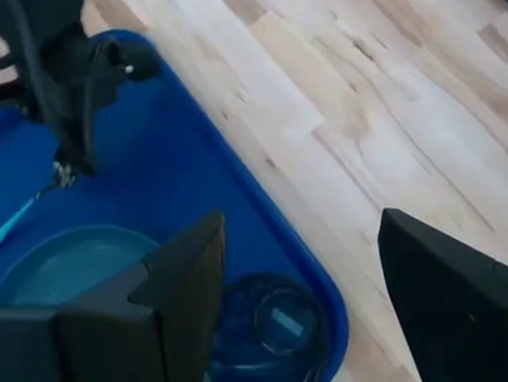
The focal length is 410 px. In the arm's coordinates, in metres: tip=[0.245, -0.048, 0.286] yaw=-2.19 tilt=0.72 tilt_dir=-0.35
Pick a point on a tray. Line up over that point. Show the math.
Tray: pixel (173, 176)
Where the gripper would land: (350, 279)
Offset right in the image ≈ -0.183 m
Offset up in the image ≈ 0.108 m
Image right, in the arm's axes = (cos(yaw), sin(yaw)) = (cos(-2.19), sin(-2.19)) = (-0.580, -0.814)
Image up, in the arm's axes = (-sin(yaw), cos(yaw)) = (0.814, -0.580)
Move = offset right * image right + offset up * image up = -0.183 * (-0.580, -0.814) + 0.108 * (0.814, -0.580) = (0.194, 0.086) m
Goal = tip + move = (0.245, -0.048) + (0.194, 0.086) = (0.439, 0.038) m
Length of the move = sqrt(0.194^2 + 0.086^2) = 0.212 m
Lined up to begin with (within 0.02 m)? 0.212 >= 0.02, so no
